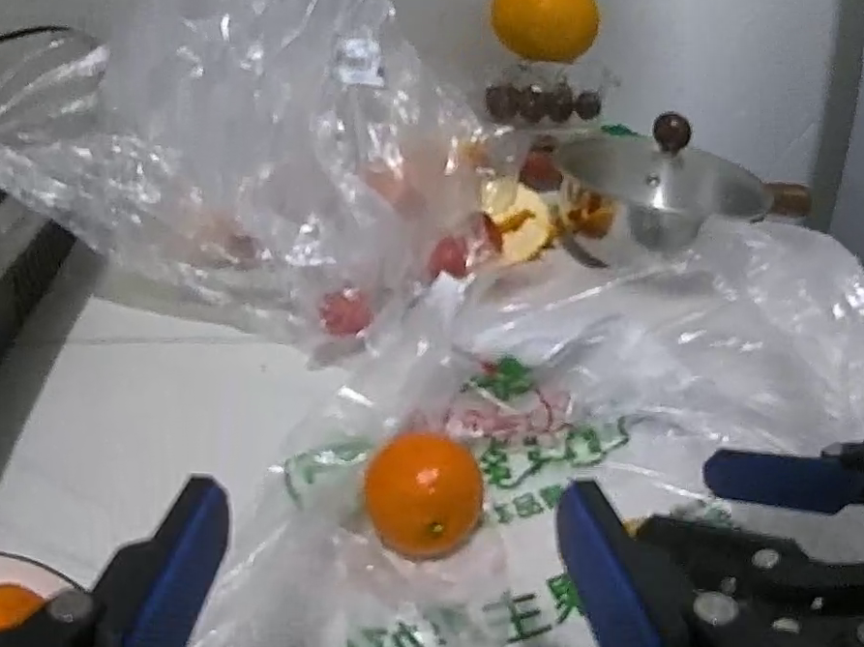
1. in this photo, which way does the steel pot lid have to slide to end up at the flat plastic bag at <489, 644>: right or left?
left
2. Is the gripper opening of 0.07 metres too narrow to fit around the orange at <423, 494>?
No.
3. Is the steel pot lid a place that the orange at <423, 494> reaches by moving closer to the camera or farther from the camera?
farther
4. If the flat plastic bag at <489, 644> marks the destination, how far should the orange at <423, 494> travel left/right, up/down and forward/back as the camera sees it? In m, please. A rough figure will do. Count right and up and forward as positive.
[+0.02, -0.05, -0.02]
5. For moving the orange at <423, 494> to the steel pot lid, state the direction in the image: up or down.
up
